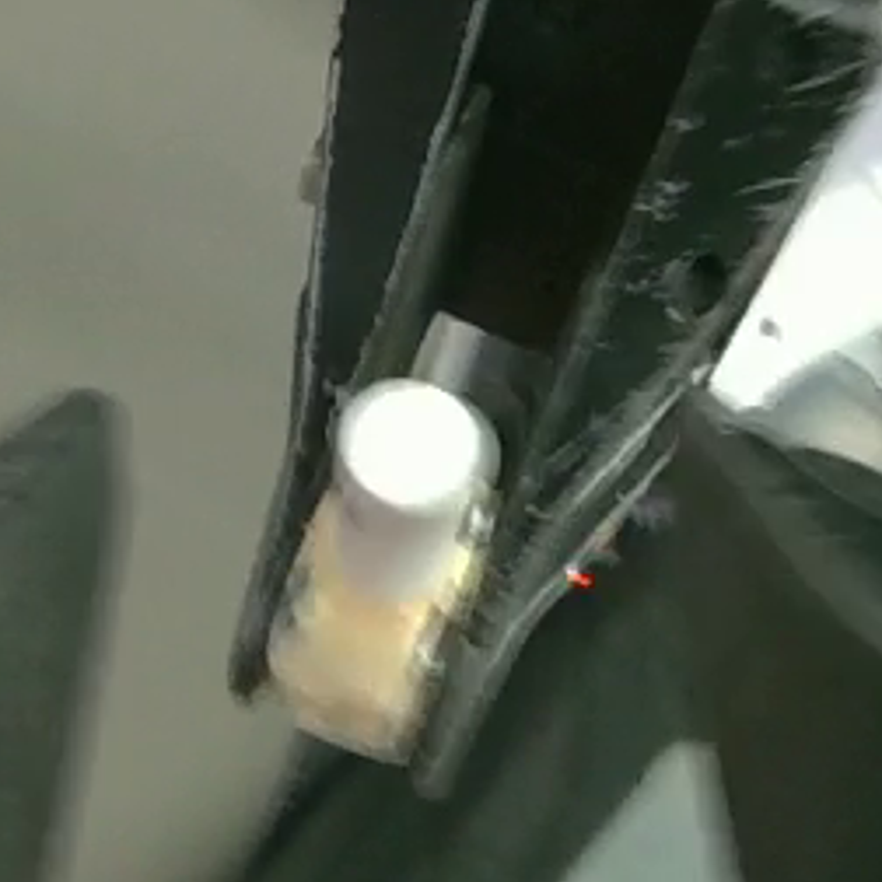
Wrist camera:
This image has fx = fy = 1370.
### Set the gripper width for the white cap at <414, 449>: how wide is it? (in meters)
0.016 meters.

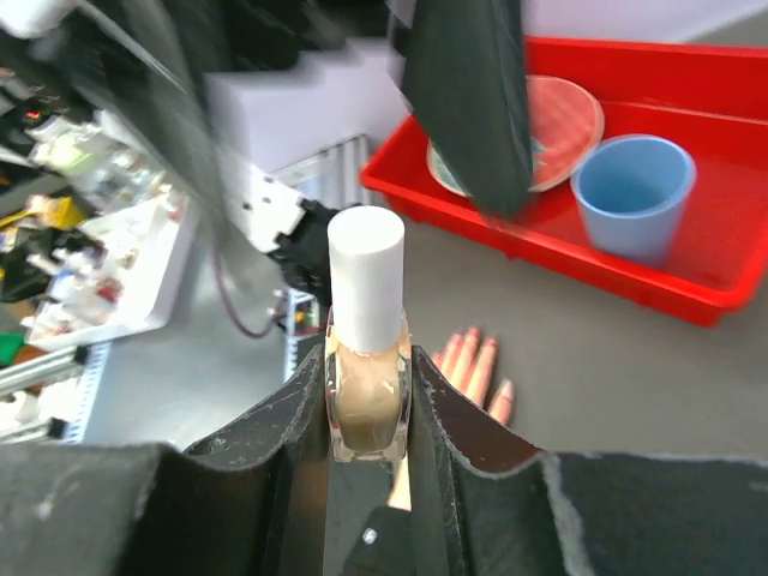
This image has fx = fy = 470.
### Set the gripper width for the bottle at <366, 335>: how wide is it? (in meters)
0.019 meters.

